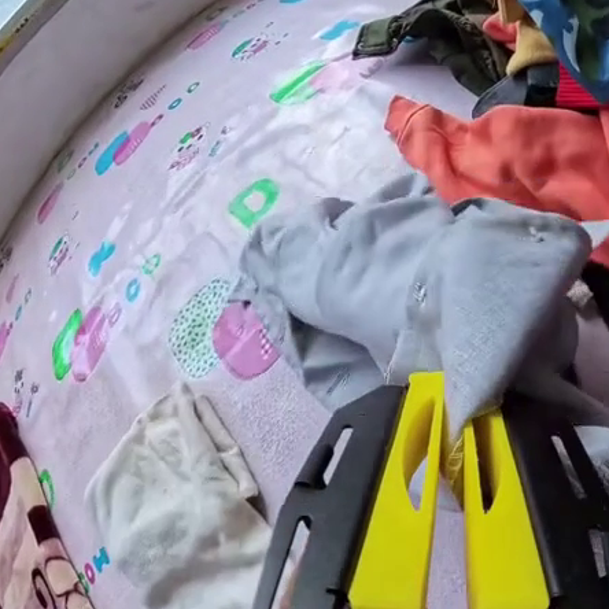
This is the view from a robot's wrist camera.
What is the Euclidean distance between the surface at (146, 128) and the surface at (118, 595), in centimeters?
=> ~106.9 cm
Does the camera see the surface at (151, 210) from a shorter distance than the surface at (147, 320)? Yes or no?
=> no
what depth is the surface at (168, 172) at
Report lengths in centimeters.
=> ~84.5 cm
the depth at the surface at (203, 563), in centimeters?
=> ~41.1 cm
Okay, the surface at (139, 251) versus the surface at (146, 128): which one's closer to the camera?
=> the surface at (139, 251)
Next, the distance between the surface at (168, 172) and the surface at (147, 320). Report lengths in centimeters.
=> ~35.3 cm
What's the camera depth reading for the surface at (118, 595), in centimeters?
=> ~52.3 cm
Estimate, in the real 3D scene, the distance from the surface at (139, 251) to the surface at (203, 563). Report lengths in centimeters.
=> ~58.2 cm
